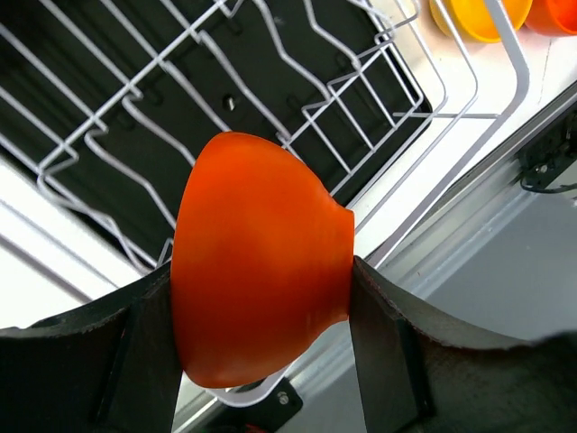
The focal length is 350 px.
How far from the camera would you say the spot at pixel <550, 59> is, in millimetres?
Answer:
457 millimetres
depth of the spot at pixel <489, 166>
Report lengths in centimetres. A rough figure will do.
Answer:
45 centimetres
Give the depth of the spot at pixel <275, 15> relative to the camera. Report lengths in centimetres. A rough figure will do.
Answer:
30 centimetres
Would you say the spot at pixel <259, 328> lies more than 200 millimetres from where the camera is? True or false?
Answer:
false
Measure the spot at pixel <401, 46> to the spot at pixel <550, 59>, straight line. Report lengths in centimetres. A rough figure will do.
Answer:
24 centimetres
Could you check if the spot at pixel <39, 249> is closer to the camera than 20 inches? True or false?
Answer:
true
